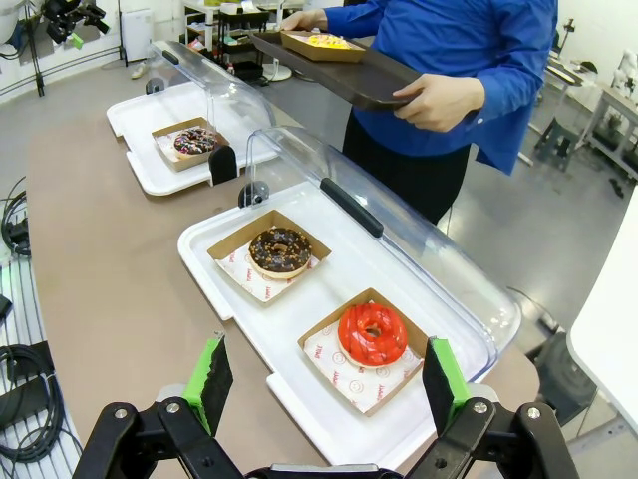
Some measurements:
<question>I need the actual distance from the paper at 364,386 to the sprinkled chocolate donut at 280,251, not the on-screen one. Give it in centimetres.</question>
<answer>23.3 centimetres.</answer>
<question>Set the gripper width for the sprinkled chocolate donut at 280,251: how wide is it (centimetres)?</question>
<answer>9.4 centimetres.</answer>
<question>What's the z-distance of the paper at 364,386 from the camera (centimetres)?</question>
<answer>43.4 centimetres.</answer>
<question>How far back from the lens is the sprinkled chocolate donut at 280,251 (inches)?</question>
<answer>21.4 inches.</answer>
